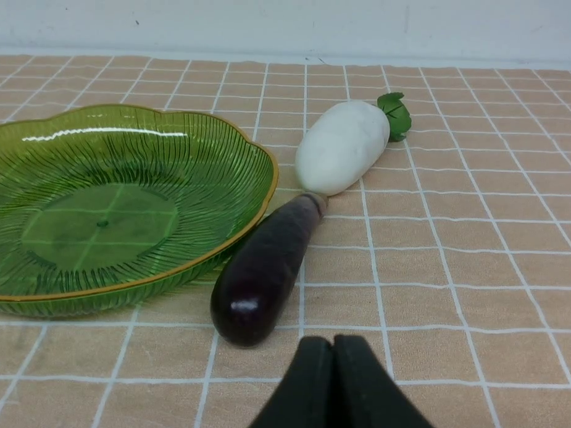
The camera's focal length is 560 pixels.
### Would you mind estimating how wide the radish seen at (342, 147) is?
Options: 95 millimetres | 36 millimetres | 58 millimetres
58 millimetres

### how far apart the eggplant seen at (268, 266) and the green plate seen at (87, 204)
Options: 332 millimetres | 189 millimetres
189 millimetres

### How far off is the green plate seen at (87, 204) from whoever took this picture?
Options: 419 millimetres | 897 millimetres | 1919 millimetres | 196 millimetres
419 millimetres

